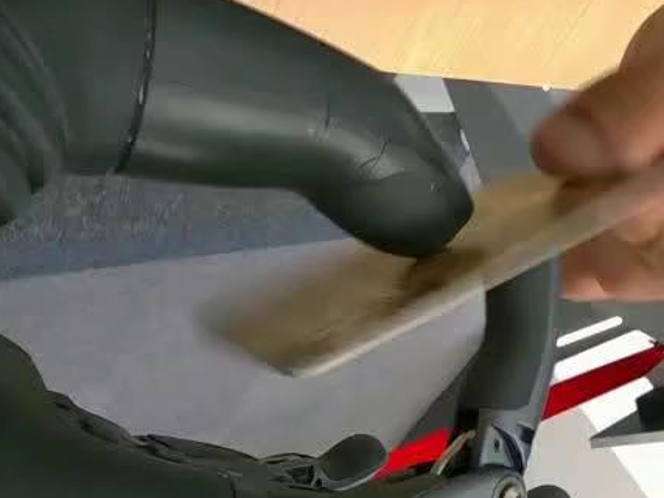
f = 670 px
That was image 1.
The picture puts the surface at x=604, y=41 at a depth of 0.471 m.
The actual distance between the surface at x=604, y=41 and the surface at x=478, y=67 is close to 0.117 m.
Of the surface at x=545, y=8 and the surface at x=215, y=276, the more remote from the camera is the surface at x=215, y=276.
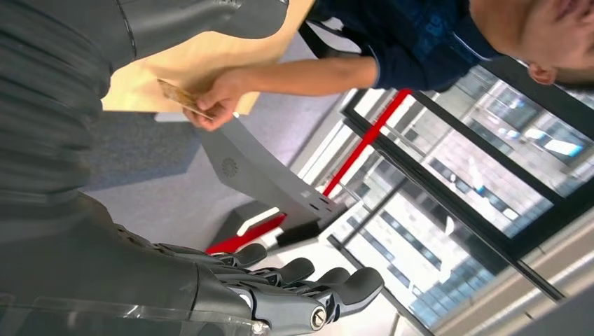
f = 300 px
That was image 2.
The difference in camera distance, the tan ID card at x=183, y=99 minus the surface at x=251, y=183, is -0.800 m.
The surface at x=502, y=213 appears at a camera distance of 2.636 m.
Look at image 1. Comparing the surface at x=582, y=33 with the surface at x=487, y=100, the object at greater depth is the surface at x=487, y=100.
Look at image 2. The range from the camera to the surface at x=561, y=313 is 2.301 m.
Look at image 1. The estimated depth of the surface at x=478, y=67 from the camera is 0.431 m.
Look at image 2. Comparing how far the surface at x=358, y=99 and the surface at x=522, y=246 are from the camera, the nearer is the surface at x=522, y=246.
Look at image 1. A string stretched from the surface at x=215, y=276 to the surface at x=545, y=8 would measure 1.543 m.
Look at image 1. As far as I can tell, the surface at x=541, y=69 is 0.464 m from the camera.
